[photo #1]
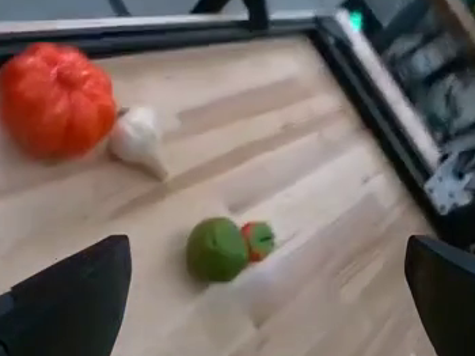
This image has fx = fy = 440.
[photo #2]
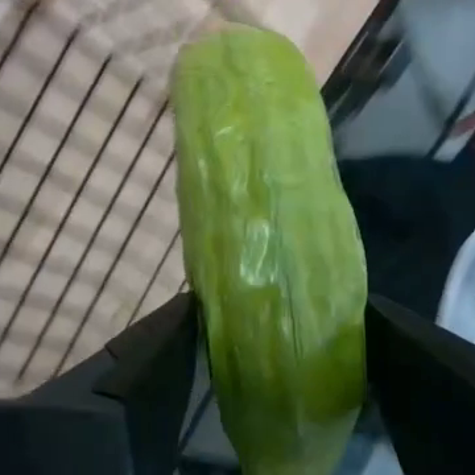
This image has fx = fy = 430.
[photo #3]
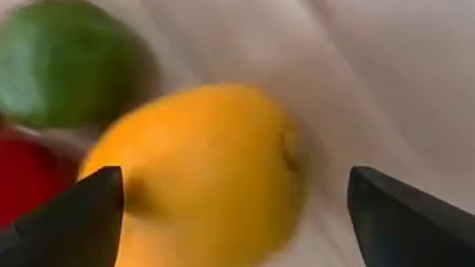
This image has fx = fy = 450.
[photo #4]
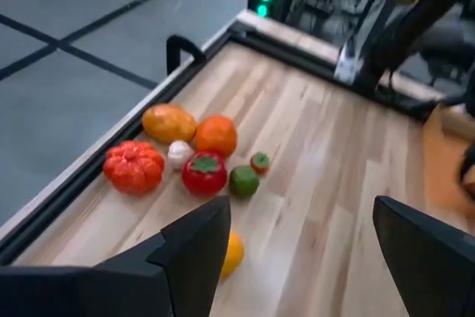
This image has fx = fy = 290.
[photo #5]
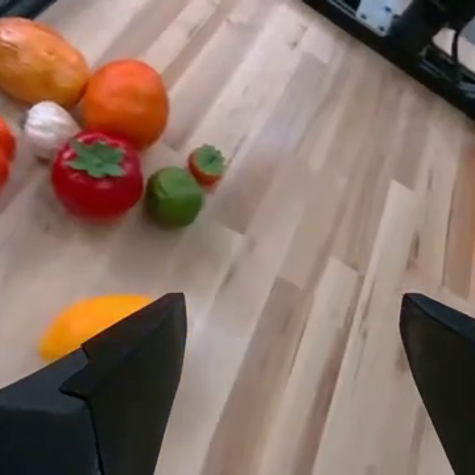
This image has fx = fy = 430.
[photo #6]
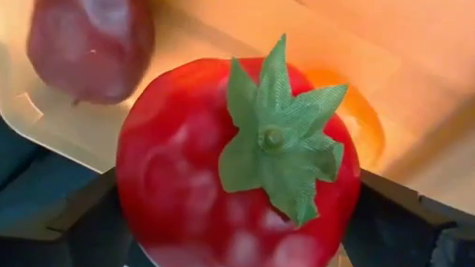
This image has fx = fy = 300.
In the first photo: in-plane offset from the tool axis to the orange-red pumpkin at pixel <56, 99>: 13 cm to the left; 1 cm up
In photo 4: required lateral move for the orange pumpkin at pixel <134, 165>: left
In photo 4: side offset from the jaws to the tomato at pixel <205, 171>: 12 cm to the left
